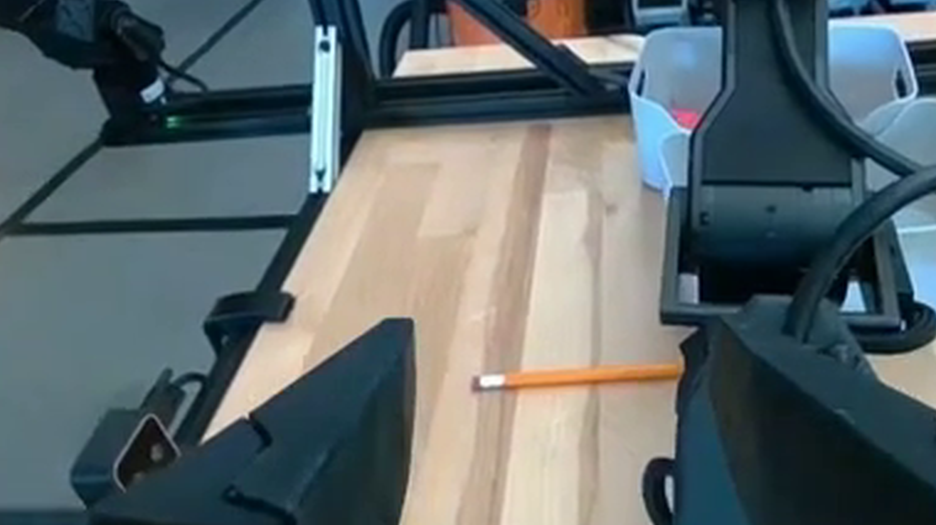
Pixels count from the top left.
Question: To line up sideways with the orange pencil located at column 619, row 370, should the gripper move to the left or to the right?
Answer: right

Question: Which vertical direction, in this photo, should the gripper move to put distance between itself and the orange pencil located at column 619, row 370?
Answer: up

